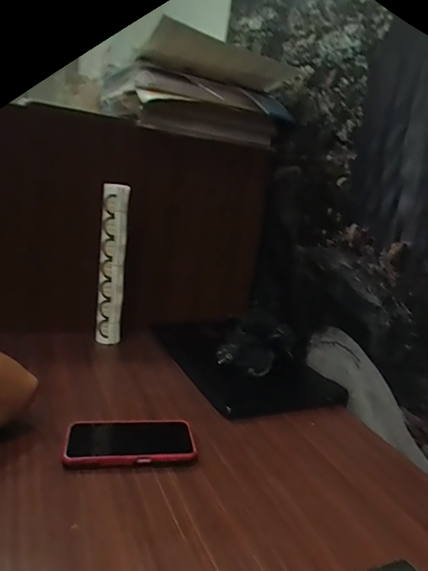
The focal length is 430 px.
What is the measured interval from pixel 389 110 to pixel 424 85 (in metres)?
0.065

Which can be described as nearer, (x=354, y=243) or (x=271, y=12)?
(x=354, y=243)

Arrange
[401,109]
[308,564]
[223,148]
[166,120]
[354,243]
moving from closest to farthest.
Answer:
[308,564] → [401,109] → [354,243] → [166,120] → [223,148]

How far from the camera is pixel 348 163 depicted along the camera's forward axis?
2.640 feet

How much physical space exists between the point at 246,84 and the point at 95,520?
2.920ft

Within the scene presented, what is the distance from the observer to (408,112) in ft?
2.248

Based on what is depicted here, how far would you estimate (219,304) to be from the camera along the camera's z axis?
1.283 m

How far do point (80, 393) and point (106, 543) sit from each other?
0.354 m

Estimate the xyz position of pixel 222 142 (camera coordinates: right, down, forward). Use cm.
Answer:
(2.0, -34.4, 103.0)

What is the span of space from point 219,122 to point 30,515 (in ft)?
2.728

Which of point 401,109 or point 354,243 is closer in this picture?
point 401,109

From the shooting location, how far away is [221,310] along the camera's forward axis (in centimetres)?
129.4

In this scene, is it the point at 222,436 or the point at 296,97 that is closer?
the point at 222,436

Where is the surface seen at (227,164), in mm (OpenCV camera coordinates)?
(34, -303, 1074)

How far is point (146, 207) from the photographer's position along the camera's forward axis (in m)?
0.913

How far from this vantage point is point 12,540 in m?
0.415

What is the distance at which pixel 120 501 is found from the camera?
47.8 cm

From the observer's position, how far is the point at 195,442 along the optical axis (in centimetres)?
59.5

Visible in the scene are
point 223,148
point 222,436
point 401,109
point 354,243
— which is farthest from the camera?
point 223,148

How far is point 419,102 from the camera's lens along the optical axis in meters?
0.669

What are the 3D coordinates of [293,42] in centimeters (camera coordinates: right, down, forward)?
(17.7, -54.3, 95.5)

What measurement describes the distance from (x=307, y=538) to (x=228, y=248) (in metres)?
0.832

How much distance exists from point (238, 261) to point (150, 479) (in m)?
0.816
